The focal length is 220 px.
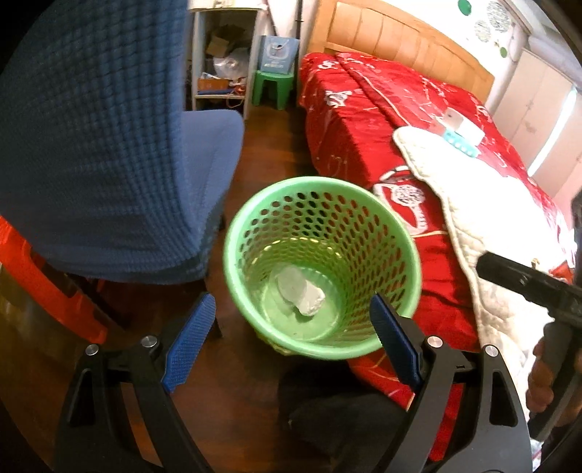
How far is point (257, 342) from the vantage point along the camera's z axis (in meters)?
0.611

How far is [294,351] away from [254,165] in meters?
0.977

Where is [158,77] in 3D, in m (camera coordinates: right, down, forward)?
(-0.069, -0.081, 0.078)

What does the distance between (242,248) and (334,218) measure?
0.598 feet

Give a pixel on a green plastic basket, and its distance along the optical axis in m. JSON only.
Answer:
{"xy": [255, 222], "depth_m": 0.330}

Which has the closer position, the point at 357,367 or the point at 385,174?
the point at 357,367

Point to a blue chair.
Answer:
(91,138)

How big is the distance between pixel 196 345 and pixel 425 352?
9.5cm

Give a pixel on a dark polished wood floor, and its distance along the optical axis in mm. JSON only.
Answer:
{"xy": [262, 135], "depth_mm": 1221}

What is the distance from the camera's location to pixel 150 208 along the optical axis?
0.165 metres

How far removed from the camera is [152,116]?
9.8 centimetres

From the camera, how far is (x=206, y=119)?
0.445 meters

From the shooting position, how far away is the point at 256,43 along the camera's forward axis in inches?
36.56

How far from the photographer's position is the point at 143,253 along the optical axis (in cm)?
22.0

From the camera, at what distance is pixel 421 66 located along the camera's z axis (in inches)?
45.93

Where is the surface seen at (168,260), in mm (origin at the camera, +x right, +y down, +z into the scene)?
(-156, 32, 250)

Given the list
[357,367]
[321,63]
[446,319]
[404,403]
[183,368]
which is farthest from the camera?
[321,63]

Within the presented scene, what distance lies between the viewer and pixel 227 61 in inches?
41.24

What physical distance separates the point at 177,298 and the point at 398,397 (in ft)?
2.233
